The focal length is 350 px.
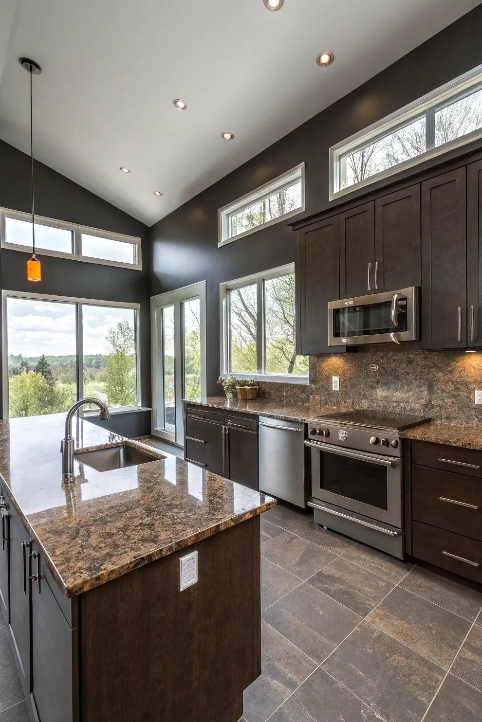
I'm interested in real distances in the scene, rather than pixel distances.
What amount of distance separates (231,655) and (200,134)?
4.56 metres

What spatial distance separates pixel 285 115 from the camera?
3.54m

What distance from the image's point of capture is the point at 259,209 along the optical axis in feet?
14.0

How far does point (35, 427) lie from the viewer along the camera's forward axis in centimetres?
269

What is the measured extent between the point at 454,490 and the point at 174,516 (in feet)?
5.92

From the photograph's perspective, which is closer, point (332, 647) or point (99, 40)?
point (332, 647)

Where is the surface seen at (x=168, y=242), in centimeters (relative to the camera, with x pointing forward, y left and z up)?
(576, 119, 196)

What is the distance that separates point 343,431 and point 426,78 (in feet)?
9.20

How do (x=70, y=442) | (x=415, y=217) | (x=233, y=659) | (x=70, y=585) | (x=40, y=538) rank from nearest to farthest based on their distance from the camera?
(x=70, y=585) → (x=40, y=538) → (x=233, y=659) → (x=70, y=442) → (x=415, y=217)

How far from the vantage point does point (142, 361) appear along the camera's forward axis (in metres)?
6.25

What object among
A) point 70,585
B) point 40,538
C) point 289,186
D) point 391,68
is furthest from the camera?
point 289,186

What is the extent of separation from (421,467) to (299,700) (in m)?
1.43

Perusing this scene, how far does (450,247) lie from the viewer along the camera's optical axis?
2.32 meters

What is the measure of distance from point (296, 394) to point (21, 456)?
259cm

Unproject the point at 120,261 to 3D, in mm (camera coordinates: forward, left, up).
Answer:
(5958, 2064, 1688)

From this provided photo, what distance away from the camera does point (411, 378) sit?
2.82 m

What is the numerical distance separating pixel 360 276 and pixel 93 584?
268 centimetres

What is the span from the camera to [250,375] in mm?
4373

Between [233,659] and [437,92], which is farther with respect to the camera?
[437,92]

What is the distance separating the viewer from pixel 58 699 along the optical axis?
989 mm

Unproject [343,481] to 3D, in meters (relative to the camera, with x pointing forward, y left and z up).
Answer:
(2.69, -0.80, -0.94)

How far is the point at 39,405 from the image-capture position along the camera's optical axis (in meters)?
5.04

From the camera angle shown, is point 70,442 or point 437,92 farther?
point 437,92
